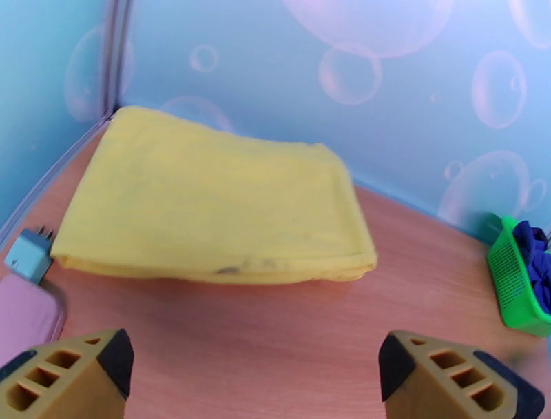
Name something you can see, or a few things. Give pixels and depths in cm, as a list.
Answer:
- small plug (28, 253): 20.2 cm
- trousers (206, 207): 30.3 cm

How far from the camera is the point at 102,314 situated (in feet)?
0.715

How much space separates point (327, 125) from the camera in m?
0.466

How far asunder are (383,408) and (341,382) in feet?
0.192

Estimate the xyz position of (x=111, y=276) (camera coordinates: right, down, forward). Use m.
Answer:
(-0.143, 0.062, 0.245)

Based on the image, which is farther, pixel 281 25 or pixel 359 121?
pixel 359 121

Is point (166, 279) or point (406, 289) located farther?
point (406, 289)

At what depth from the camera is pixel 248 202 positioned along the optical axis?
1.060 feet

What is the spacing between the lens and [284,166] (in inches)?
14.83

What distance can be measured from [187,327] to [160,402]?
7.5 cm

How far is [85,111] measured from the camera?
40.3 cm

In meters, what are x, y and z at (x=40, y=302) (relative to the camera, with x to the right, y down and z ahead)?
(-0.184, 0.076, 0.178)

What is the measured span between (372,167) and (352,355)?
1.164ft

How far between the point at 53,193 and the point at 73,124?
16.5 cm

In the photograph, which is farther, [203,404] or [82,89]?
[82,89]

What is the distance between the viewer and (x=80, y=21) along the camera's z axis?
275 mm

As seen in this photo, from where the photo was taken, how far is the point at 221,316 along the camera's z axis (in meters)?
0.253

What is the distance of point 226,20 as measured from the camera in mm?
369
